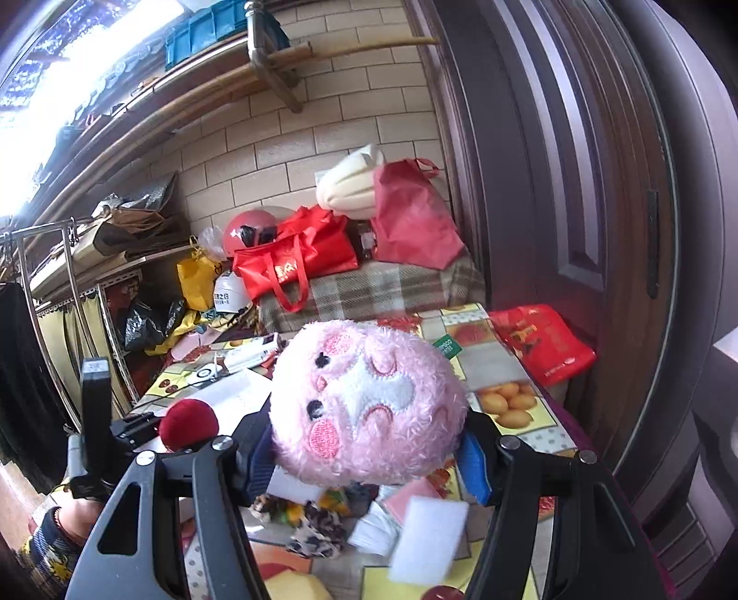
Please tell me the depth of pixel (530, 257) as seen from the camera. 30.4 in.
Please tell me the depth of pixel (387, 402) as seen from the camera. 3.5 in.
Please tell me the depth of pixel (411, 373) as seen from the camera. 3.7 in.
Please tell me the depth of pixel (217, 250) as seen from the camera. 40.1 in.
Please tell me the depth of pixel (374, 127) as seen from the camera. 39.3 in.
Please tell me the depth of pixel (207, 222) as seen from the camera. 44.8 in.
